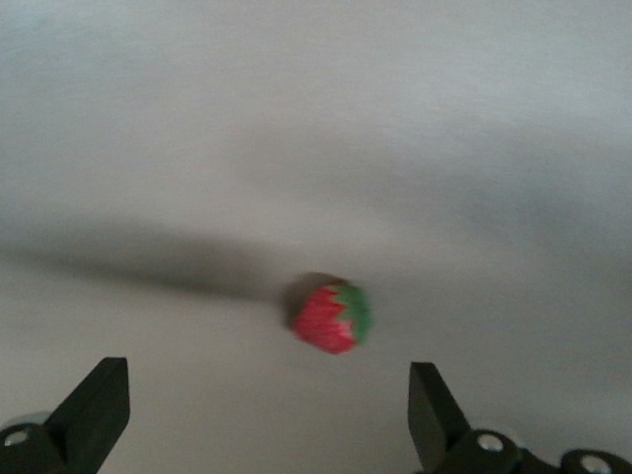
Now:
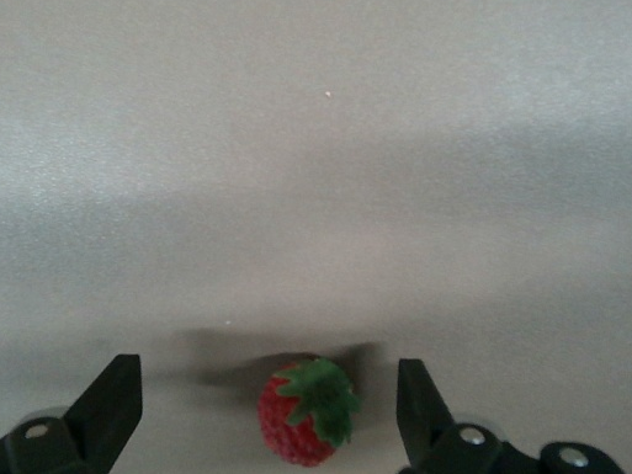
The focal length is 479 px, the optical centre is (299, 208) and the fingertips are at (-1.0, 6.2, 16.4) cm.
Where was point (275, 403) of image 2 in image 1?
[325, 306]
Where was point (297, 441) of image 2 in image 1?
[336, 333]
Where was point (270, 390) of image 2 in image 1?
[322, 297]
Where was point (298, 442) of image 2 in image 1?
[337, 334]
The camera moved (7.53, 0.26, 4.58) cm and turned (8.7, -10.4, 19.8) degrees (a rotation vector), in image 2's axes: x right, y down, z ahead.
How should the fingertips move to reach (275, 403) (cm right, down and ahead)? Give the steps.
In image 1: (325, 306)
Lens distortion: small
With the camera's turn undone = (325, 306) rotated by (-8.7, 10.4, -19.8) degrees = (463, 357)
Disparity in x = 463 - 275 = 188 px
Pixels from centre = 463 - 299 = 164 px
Depth = (focal length * move right - pixels from centre * move ahead) / disparity = (479 * 7.53 - 164 * 4.58) / 188 = (3606.87 - 751.12) / 188 = 2855.75 / 188 = 15.2 cm
Right of the camera = (x - centre x) * depth / focal length = (275 - 299) * 15.2 / 479 = -0.8 cm
Down from the camera = (y - centre y) * depth / focal length = (403 - 208) * 15.2 / 479 = 6.2 cm
Offset = (right, down, depth) - fingertips = (-0.8, 6.2, 15.2) - (-1.0, 6.2, 16.4) = (0.2, 0.0, -1.2) cm
Between the fingers? yes
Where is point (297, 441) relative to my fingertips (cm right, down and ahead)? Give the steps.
In image 1: (336, 333)
Lens distortion: small
With the camera's turn undone = (336, 333) rotated by (-8.7, 10.4, -19.8) degrees = (486, 382)
Disparity in x = 486 - 297 = 189 px
Pixels from centre = 486 - 299 = 187 px
Depth = (focal length * move right - pixels from centre * move ahead) / disparity = (479 * 7.53 - 187 * 4.58) / 189 = (3606.87 - 856.46) / 189 = 2750.41 / 189 = 14.6 cm
Right of the camera = (x - centre x) * depth / focal length = (297 - 299) * 14.6 / 479 = -0.1 cm
Down from the camera = (y - centre y) * depth / focal length = (441 - 208) * 14.6 / 479 = 7.1 cm
Offset = (right, down, depth) - fingertips = (-0.1, 7.1, 14.6) - (-1.0, 6.2, 16.4) = (0.9, 0.9, -1.8) cm
Between the fingers? yes
